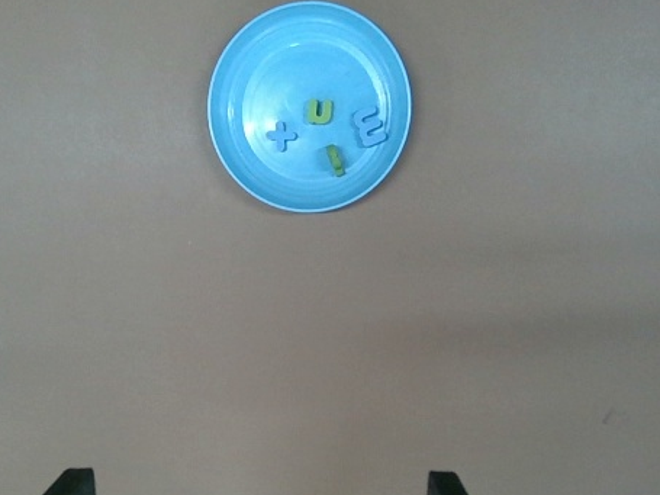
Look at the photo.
Operator: What's the minimum gripper opening that fits around the blue plate? (Unit: centimetres) No need to be exact.
Robot: It measures about 20 cm.
